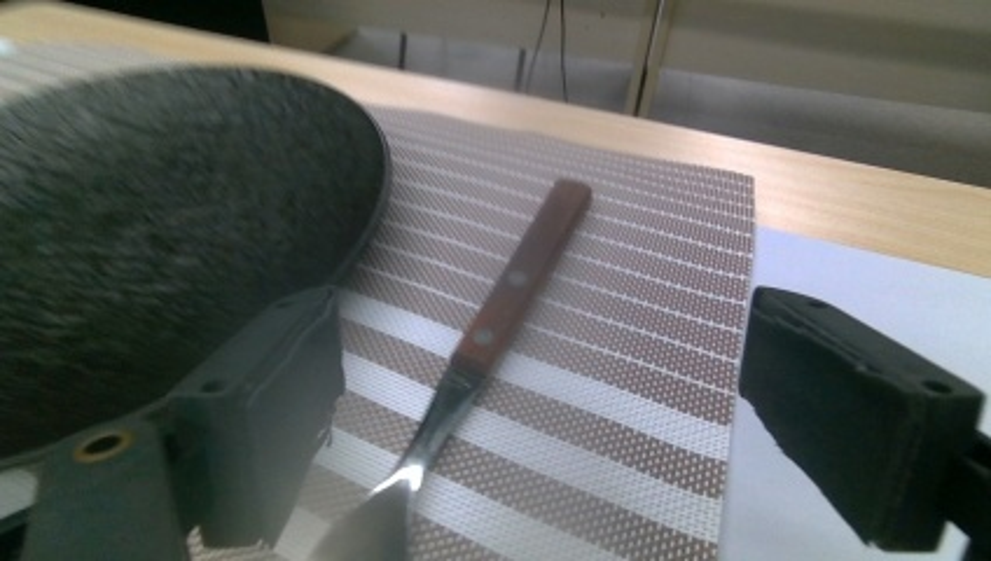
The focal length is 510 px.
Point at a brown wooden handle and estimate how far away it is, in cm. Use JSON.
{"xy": [494, 328], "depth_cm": 16.2}
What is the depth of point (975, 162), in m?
1.113
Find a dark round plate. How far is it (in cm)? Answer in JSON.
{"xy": [195, 178], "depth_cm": 21.2}
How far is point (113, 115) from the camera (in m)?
0.234
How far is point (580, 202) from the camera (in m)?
0.203
